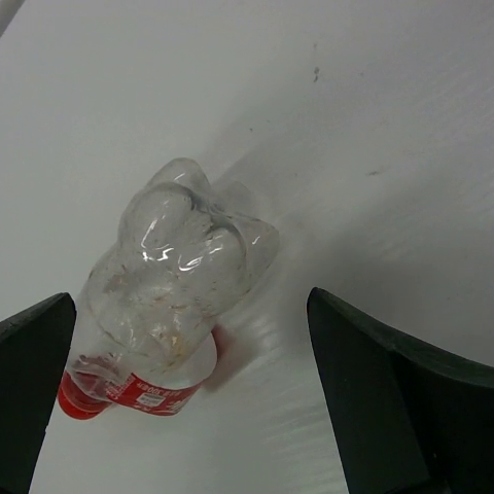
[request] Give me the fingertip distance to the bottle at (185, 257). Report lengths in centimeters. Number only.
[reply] 1.7
